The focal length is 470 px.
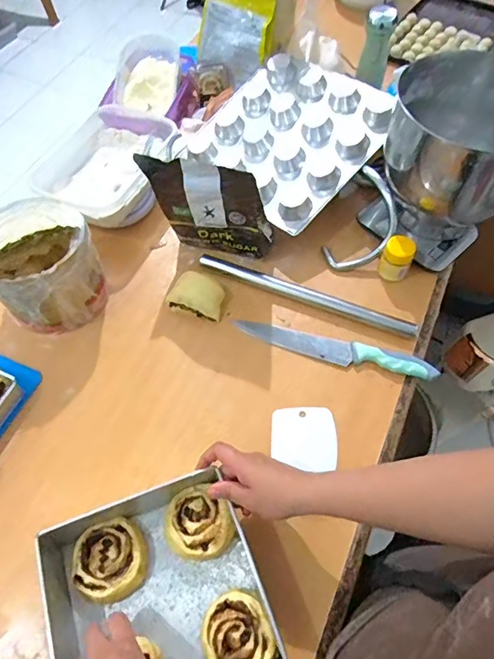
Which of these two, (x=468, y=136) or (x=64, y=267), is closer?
(x=64, y=267)

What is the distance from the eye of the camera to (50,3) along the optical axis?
2305 millimetres

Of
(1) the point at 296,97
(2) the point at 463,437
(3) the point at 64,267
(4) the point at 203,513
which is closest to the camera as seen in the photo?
(4) the point at 203,513

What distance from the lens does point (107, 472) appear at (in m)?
0.600

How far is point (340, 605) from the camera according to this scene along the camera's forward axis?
0.526 m

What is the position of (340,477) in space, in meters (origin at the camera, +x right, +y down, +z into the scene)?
(0.090, 0.143, 0.456)

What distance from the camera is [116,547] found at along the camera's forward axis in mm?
531

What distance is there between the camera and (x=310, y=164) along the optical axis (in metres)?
0.781

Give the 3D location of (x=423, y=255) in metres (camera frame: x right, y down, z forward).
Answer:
(0.286, -0.120, 0.762)

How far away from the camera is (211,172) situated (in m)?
0.619

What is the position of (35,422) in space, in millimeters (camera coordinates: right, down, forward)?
(-285, 125, 634)

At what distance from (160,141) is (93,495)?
0.591m

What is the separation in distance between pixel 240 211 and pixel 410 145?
273 millimetres

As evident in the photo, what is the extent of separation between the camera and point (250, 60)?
88.1 centimetres

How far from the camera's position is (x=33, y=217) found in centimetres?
65.6

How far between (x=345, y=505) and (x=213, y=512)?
0.560ft

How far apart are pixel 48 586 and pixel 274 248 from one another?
544 millimetres

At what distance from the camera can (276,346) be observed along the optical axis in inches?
27.42

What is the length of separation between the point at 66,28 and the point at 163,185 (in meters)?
2.324

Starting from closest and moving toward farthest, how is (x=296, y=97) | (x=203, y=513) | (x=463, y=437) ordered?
(x=203, y=513)
(x=296, y=97)
(x=463, y=437)

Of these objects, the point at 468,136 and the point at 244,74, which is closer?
the point at 468,136

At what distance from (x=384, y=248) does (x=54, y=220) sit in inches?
18.98

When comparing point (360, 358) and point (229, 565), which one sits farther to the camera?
point (360, 358)
